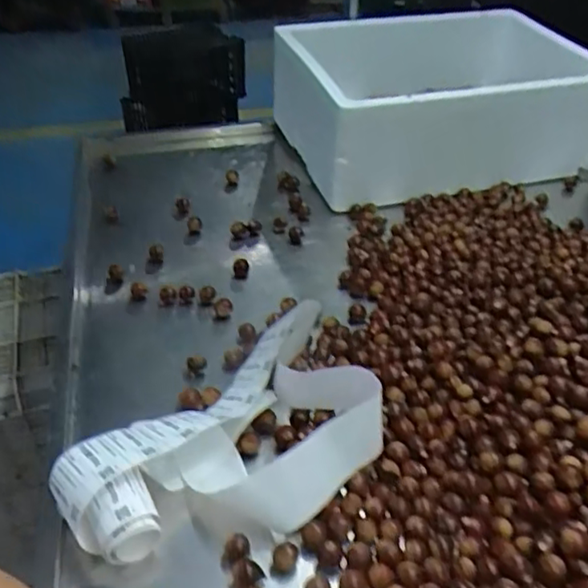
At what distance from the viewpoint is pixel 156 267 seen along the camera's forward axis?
88.3 cm

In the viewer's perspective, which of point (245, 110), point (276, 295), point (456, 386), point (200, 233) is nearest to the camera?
point (456, 386)

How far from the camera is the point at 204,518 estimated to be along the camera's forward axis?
0.584 m

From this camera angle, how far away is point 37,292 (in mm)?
1187

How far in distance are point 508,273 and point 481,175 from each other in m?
0.301

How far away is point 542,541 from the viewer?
519mm

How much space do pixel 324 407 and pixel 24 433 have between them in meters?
0.630

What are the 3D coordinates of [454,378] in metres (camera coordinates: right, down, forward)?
(0.176, 0.093, 0.677)

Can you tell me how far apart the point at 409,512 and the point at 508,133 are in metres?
0.648

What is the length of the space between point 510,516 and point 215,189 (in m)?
0.684

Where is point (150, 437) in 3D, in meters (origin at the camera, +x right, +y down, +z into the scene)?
(-0.135, 0.135, 0.579)

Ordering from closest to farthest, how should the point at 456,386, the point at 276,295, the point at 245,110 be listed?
1. the point at 456,386
2. the point at 276,295
3. the point at 245,110

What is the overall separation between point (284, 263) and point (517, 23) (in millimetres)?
705

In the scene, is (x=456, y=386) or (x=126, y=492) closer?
(x=126, y=492)

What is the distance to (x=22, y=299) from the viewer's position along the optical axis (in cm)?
117.6

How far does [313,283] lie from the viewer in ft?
2.772

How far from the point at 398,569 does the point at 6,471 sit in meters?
0.803

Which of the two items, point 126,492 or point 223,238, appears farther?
point 223,238

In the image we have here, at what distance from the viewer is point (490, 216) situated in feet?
3.139

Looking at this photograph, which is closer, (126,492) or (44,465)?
(126,492)

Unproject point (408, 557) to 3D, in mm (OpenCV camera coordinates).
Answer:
(99, 226, 529)

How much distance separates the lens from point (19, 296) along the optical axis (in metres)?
1.175

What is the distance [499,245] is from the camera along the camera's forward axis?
89.5 centimetres
